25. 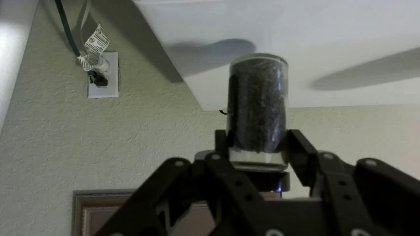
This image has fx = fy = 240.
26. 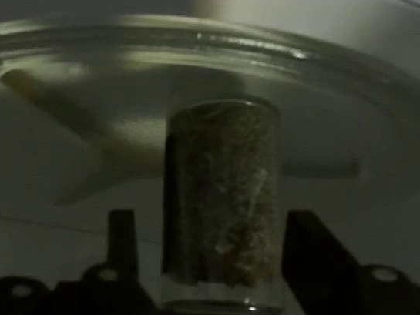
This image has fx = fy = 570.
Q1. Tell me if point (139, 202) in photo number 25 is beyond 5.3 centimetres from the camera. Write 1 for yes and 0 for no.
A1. 1

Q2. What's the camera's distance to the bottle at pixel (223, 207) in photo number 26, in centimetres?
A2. Roughly 21.1 centimetres.

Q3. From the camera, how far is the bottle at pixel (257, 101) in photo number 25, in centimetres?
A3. Roughly 15.1 centimetres.

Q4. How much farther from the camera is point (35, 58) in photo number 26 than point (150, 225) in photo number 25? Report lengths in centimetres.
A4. 10.1 centimetres.

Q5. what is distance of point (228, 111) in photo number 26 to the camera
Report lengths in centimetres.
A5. Roughly 22.4 centimetres.

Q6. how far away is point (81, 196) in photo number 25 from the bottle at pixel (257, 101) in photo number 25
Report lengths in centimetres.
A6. Roughly 50.0 centimetres.

